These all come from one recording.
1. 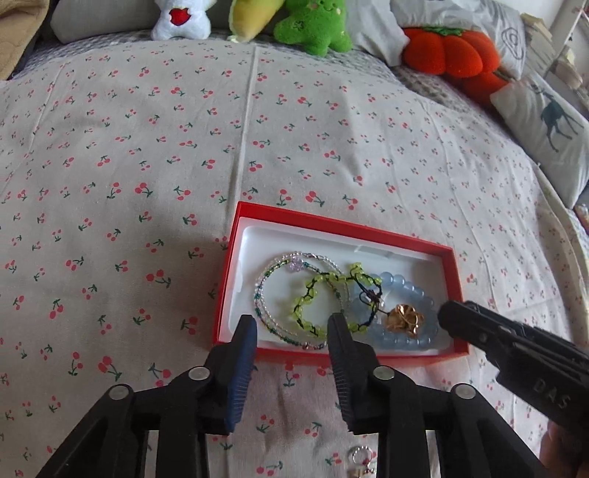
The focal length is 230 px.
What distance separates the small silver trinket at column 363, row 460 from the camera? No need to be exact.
Roughly 152 millimetres from the viewpoint.

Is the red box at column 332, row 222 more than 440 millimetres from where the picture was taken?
no

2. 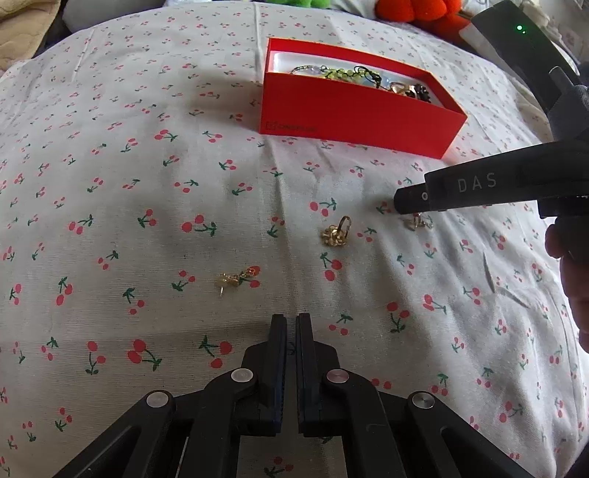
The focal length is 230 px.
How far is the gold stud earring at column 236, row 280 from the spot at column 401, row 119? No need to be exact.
182 millimetres

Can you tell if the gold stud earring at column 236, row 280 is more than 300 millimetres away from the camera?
no

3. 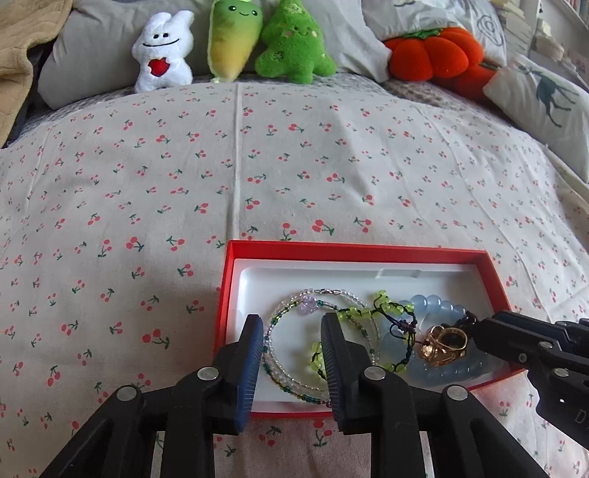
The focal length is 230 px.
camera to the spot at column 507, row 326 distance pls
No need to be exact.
Depth: 106 millimetres.

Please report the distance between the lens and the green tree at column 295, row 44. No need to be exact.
407 millimetres.

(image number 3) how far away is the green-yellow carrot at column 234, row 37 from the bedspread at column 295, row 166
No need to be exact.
About 340 millimetres, straight-line.

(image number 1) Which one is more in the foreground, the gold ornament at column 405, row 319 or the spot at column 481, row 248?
Should be the gold ornament at column 405, row 319.

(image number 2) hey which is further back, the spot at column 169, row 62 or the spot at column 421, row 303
the spot at column 169, row 62

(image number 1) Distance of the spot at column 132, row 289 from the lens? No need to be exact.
170 millimetres.

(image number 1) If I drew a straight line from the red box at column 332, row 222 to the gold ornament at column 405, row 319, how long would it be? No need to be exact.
I get 84 millimetres.

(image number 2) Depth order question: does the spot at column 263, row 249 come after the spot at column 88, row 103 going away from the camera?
no

